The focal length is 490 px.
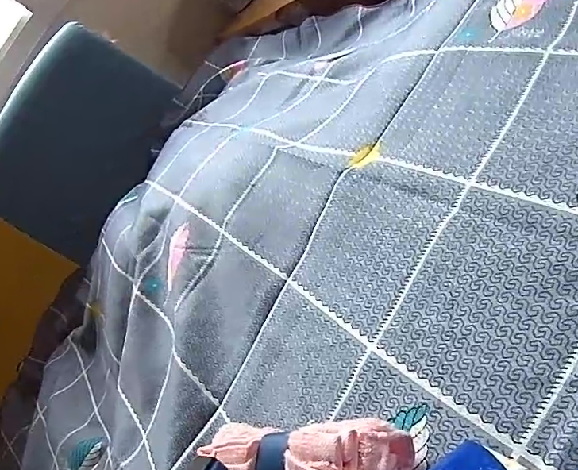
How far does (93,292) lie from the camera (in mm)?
717

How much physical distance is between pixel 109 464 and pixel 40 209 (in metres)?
0.541

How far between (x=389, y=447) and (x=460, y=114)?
0.215 metres

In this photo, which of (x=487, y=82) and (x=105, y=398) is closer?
(x=487, y=82)

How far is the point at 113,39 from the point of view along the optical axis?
110.8 centimetres

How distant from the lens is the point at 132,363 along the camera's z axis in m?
0.483

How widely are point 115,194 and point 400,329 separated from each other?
76.0 centimetres

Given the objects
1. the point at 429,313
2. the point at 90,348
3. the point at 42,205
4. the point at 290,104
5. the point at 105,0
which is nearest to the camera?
the point at 429,313

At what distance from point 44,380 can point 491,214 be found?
763 mm

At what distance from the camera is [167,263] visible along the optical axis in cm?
48.0

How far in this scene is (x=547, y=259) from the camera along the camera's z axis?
197 millimetres

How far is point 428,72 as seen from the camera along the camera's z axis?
0.353 metres

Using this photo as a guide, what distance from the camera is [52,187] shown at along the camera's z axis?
862 millimetres

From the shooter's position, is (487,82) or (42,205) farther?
(42,205)

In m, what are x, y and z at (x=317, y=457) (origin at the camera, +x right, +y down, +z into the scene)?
(0.010, 0.094, 0.192)

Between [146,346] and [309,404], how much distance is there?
252 mm

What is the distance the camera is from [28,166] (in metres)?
0.850

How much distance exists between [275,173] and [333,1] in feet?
1.444

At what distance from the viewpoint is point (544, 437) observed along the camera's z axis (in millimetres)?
157

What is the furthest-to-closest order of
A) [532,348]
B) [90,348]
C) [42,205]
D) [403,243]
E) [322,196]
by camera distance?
[42,205]
[90,348]
[322,196]
[403,243]
[532,348]

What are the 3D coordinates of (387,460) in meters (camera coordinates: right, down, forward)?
(0.038, 0.093, 0.183)

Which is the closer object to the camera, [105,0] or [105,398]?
[105,398]

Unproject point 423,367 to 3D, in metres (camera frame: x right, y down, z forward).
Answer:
(0.064, 0.064, 0.223)
